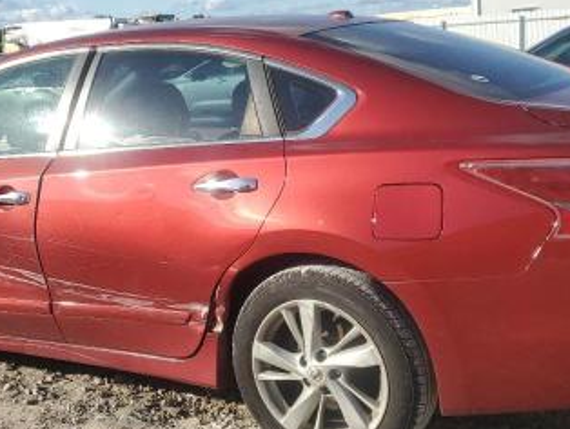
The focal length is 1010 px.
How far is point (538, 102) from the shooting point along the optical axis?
3.34 meters

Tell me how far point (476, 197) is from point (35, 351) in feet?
6.75

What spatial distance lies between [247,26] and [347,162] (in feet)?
3.00

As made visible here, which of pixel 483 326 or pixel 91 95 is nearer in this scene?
pixel 483 326

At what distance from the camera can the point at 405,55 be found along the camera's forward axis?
368 cm

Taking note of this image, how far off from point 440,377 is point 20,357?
2370 mm

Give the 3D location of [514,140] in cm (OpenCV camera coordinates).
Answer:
(70, -22, 311)

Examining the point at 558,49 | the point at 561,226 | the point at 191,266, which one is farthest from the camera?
the point at 558,49

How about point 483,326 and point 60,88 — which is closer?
point 483,326

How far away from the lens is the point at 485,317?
3092 mm

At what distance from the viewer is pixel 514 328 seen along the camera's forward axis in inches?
121

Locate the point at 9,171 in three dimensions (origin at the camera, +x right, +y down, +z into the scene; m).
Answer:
(-1.13, -0.18, 4.10)

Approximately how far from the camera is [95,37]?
416 centimetres

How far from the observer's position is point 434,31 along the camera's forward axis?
4.33 m

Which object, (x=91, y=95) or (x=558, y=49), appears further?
(x=558, y=49)

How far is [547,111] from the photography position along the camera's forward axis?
3220 mm

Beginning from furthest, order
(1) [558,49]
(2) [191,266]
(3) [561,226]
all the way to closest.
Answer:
(1) [558,49]
(2) [191,266]
(3) [561,226]

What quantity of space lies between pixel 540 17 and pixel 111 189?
18884mm

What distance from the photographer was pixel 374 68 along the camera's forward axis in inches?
136

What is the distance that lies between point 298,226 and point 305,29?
90cm

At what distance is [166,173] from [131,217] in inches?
8.4

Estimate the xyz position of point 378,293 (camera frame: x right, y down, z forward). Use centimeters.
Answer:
(29, 25, 321)

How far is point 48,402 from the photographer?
4195 millimetres
